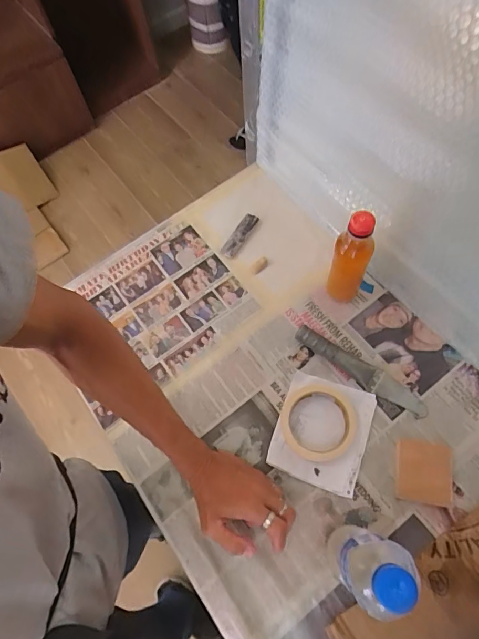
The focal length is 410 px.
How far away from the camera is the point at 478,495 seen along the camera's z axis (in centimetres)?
51.5

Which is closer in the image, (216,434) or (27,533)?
(27,533)

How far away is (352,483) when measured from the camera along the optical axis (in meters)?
0.523

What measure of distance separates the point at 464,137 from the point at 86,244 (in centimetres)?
152.6

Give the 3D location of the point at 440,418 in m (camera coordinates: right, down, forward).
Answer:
(0.275, 0.135, 0.558)

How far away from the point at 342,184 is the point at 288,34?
201 millimetres

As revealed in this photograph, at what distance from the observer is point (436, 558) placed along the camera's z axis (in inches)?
18.97

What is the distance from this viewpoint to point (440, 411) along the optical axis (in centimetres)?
56.2

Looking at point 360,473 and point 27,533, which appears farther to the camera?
point 360,473

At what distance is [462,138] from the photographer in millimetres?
421

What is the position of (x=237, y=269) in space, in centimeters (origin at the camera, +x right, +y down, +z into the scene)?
(-0.4, -8.1, 66.7)

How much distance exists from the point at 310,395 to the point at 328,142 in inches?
14.17

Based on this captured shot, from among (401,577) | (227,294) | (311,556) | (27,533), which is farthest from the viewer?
(227,294)

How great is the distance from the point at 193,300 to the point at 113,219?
1231 millimetres

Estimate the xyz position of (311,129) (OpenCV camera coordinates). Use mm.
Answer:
(105, -276, 591)

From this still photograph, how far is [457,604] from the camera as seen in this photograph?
1.546ft

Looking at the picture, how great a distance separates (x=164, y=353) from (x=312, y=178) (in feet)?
1.186

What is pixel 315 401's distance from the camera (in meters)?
0.567

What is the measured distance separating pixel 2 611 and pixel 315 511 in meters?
0.363

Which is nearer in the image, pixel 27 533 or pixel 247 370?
pixel 27 533

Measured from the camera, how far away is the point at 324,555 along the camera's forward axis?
497 mm

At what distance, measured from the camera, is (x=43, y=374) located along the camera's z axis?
22.36 inches

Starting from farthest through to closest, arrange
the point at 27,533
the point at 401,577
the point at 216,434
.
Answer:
the point at 216,434, the point at 401,577, the point at 27,533
